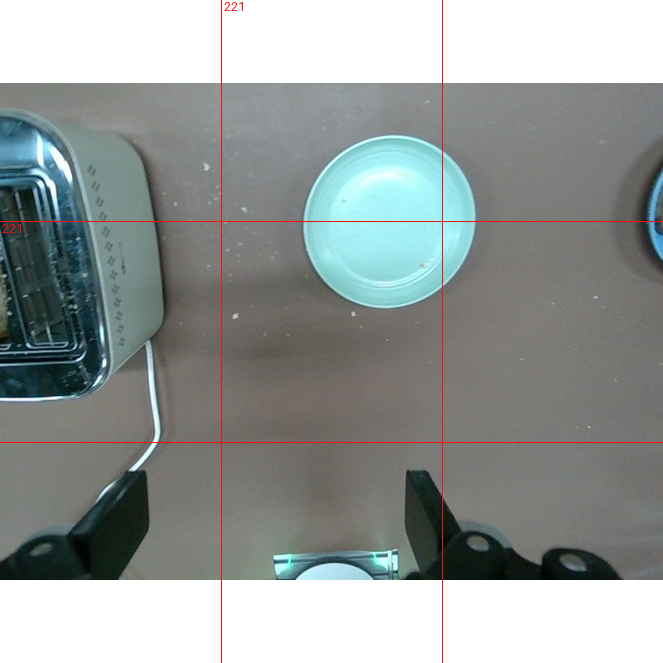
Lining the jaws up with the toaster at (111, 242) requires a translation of 16.8 cm to the left and 10.7 cm up.
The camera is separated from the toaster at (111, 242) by 39.9 cm.
